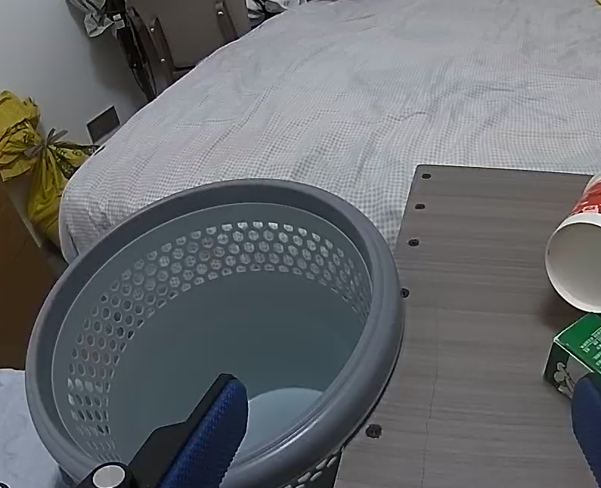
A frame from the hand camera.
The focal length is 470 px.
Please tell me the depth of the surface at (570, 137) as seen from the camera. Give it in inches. 22.3
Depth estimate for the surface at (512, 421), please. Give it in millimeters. 207
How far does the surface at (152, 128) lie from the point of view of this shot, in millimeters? 865
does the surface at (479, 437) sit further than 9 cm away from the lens Yes.
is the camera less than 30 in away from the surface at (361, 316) Yes.
